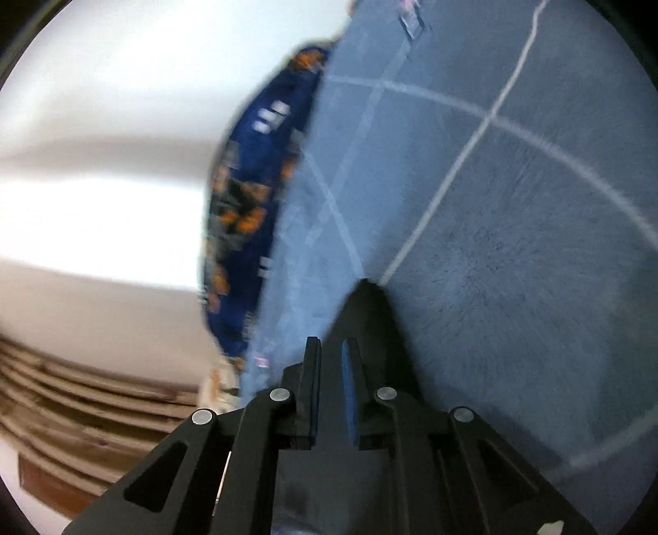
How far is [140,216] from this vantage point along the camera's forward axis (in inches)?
20.07

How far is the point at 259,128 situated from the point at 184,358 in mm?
977

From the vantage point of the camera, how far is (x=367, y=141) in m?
0.169

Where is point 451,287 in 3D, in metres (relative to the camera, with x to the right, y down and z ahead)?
(0.050, 0.003, 0.093)

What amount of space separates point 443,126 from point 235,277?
450mm

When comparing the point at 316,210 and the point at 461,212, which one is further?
the point at 316,210

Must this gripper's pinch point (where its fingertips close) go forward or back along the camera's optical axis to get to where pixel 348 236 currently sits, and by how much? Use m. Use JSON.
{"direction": "forward", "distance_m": 0.055}

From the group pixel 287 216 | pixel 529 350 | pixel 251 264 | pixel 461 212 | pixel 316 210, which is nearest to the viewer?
pixel 529 350

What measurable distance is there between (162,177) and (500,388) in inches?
26.02

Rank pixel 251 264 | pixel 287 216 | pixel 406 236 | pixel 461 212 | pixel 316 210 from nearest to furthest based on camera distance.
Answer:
pixel 461 212, pixel 406 236, pixel 316 210, pixel 287 216, pixel 251 264

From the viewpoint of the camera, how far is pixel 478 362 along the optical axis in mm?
75

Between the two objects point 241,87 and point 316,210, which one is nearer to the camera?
point 316,210

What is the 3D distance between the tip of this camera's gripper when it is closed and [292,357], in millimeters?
162

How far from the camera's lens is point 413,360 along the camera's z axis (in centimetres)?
10.8

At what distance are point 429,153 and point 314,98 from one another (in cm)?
32.7

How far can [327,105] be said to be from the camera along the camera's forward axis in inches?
10.82

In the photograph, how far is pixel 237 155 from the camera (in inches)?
15.07

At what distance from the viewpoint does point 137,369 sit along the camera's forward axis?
3.064 ft

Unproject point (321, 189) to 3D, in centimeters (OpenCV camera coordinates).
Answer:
(-0.7, -9.3, 25.2)

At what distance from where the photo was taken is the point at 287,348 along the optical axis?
0.296 m

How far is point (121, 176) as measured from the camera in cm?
42.5

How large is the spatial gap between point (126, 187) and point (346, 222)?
604mm

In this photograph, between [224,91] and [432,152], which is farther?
[224,91]

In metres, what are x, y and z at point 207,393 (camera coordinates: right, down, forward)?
(-0.522, 0.493, 0.925)

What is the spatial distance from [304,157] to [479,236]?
31.0 centimetres

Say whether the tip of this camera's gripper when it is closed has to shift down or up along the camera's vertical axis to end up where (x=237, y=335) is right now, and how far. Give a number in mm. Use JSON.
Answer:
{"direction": "down", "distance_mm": 99}

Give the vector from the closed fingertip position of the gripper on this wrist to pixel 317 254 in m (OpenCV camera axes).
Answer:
(-0.011, -0.059, 0.111)
